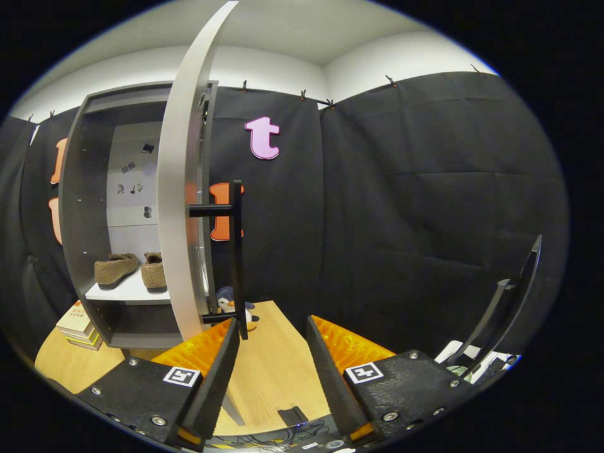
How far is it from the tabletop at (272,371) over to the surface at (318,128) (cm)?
About 147.6 centimetres.

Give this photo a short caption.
Robot gripper facing an open cabinet with slippers

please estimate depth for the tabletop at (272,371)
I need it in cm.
About 47.6 centimetres.

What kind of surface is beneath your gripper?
A light wooden tabletop

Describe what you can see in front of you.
A grey cabinet stands with its door open, showing a pair of brown fuzzy slippers on a white shelf. Around it are a light wooden table with a stack of books and a penguin toy, and black curtains with colourful letters on them. The two jaws of my gripper, with orange inner parts, reach in from the bottom of the view.

